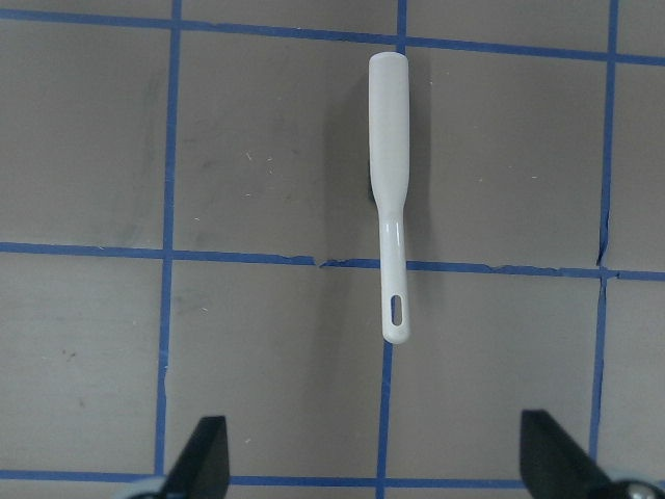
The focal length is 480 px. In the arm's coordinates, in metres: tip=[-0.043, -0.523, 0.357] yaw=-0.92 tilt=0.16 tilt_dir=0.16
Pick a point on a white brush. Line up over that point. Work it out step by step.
White brush: pixel (388, 198)
Where the gripper would land: (325, 317)
Offset right in the image ≈ 0.059 m
Offset up in the image ≈ 0.117 m
Image right, in the arm's axes = (cos(yaw), sin(yaw)) = (cos(-0.92), sin(-0.92)) = (0.606, -0.796)
Image up, in the arm's axes = (-sin(yaw), cos(yaw)) = (0.796, 0.606)
Move = offset right × image right + offset up × image up = 0.059 × (0.606, -0.796) + 0.117 × (0.796, 0.606) = (0.129, 0.024) m
Goal = tip + move = (-0.043, -0.523) + (0.129, 0.024) = (0.086, -0.499) m
Distance to move = √(0.129² + 0.024²) = 0.131 m
Lined up already (within 0.02 m)? 0.131 ≥ 0.02, so no
